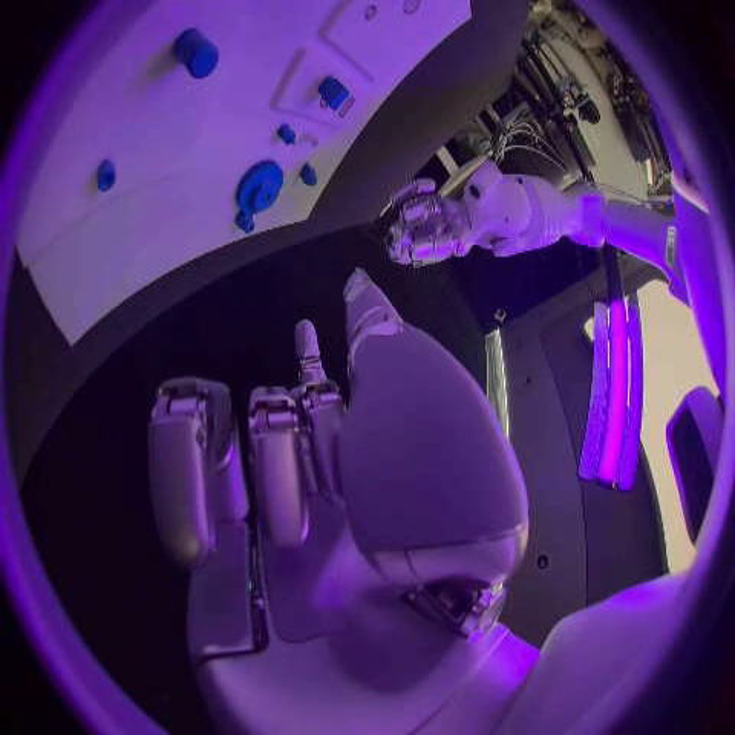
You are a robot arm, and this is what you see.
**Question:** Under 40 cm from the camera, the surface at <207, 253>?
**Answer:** yes

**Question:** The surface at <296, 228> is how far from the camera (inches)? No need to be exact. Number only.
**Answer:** 14

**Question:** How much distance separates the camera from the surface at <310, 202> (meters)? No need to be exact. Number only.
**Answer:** 0.31

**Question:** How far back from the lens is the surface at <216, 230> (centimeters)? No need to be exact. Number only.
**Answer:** 19

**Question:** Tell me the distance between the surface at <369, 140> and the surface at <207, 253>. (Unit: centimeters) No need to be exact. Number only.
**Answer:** 28

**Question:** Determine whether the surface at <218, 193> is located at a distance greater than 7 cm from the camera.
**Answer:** yes

